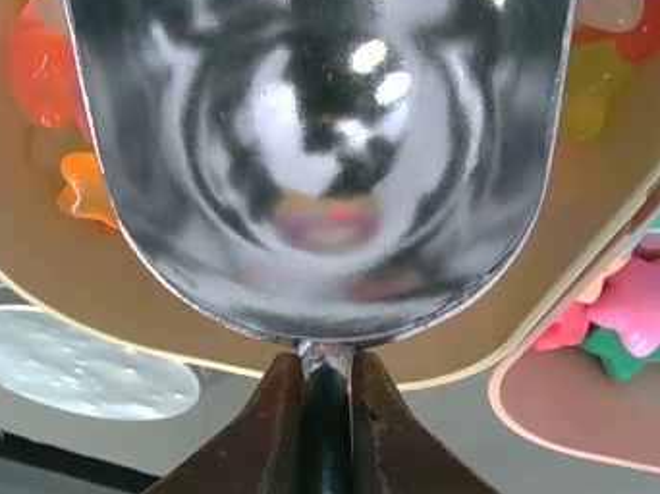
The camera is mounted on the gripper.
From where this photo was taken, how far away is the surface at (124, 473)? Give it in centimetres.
The camera is 38.7 cm from the surface at (124, 473).
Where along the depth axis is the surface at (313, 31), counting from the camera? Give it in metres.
Around 0.090 m.
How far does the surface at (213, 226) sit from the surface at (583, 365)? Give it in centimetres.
I'd say 12.1 cm.
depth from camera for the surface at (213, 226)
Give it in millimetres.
It's 104 mm away.
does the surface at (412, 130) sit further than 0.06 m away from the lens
Yes.
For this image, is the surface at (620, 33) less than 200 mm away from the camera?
Yes.
